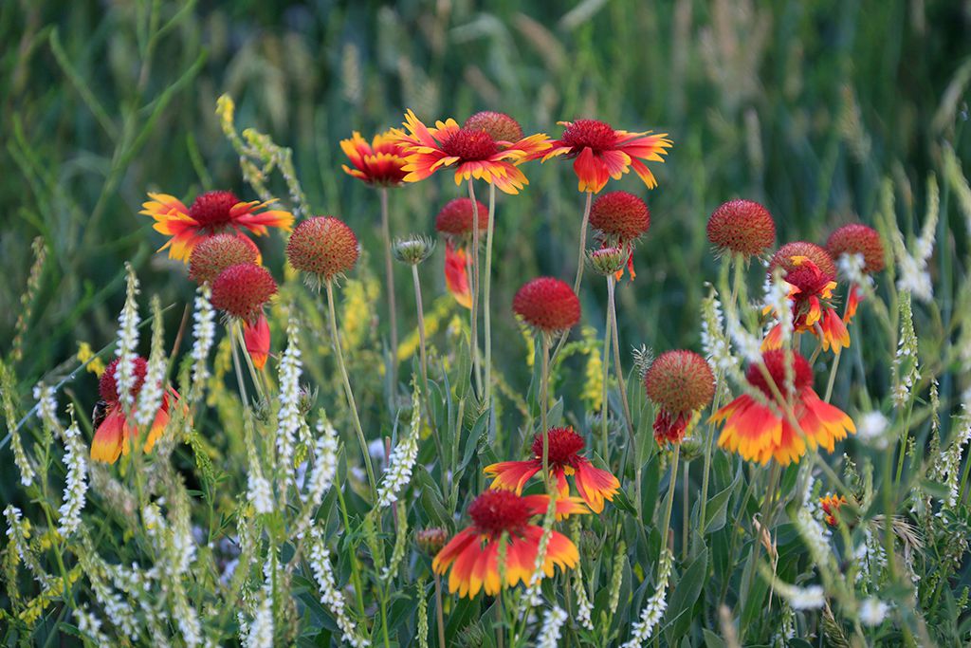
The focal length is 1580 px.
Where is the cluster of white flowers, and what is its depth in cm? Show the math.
Location: (288, 403)
Edges: (284, 479), (292, 320)
Apparent span = sqrt((292 - 284)**2 + (479 - 320)**2) = 159 px
Real span ~ 5.7 cm
Depth = focal length * real span / apparent span = 1580 * 5.7 / 159 = 56.6 cm
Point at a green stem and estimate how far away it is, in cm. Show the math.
Location: (488, 284)
Edges: (488, 187), (488, 404)
Apparent span = 404 - 187 = 217 px
Real span ~ 9.2 cm
Depth = focal length * real span / apparent span = 1580 * 9.2 / 217 = 67.0 cm
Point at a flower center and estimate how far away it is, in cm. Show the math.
Location: (779, 372)
Edges: (744, 374), (812, 370)
Apparent span = sqrt((812 - 744)**2 + (374 - 370)**2) = 68 px
Real span ~ 2.5 cm
Depth = focal length * real span / apparent span = 1580 * 2.5 / 68 = 58.1 cm
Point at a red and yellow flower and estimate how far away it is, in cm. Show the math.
Location: (466, 153)
Edges: (397, 140), (549, 147)
Apparent span = sqrt((549 - 397)**2 + (147 - 140)**2) = 152 px
Real span ~ 6.3 cm
Depth = focal length * real span / apparent span = 1580 * 6.3 / 152 = 65.5 cm
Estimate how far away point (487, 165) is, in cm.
64.3
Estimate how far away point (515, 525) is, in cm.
58.2
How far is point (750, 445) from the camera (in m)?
0.566
